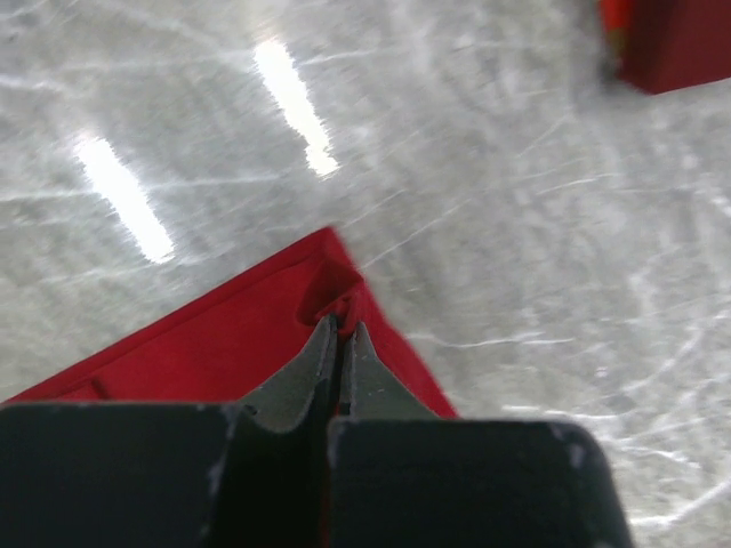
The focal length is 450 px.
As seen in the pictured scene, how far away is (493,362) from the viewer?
25.7 centimetres

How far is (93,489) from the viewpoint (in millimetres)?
30

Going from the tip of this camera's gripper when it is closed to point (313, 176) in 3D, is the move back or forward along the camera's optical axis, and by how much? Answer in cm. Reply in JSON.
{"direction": "forward", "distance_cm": 6.3}

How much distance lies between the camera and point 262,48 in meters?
0.194

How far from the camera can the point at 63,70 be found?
18.2 centimetres

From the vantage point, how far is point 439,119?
8.50 inches

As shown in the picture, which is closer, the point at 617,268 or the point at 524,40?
the point at 524,40

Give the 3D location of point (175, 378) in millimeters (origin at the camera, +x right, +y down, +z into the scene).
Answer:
(-93, 50, 220)

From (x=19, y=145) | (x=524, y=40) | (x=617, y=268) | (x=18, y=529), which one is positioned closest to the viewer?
(x=18, y=529)

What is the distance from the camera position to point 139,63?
187 millimetres

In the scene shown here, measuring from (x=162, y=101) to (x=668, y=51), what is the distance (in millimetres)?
208

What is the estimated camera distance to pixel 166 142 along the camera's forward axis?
0.645 feet

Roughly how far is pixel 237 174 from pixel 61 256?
0.087 m

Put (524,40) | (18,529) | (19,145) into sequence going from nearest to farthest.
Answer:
(18,529)
(19,145)
(524,40)

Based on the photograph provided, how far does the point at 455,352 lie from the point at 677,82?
6.29 inches

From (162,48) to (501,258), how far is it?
7.46 inches

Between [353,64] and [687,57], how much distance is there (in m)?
0.135

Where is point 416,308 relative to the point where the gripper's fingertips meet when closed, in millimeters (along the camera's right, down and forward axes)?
(34, -1, 90)

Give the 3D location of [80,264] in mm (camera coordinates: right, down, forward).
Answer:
(-129, -6, 202)

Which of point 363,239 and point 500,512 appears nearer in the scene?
point 500,512

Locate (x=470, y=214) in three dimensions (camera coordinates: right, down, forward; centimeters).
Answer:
(5.5, -3.3, 23.1)

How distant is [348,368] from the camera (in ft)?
0.337

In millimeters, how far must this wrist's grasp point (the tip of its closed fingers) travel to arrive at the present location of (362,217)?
86

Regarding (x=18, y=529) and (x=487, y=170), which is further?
(x=487, y=170)

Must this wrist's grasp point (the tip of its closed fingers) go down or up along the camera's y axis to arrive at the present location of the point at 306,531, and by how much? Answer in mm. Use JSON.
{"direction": "down", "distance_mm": 24}

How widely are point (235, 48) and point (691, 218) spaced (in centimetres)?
26.3

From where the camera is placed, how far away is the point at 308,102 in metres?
0.203
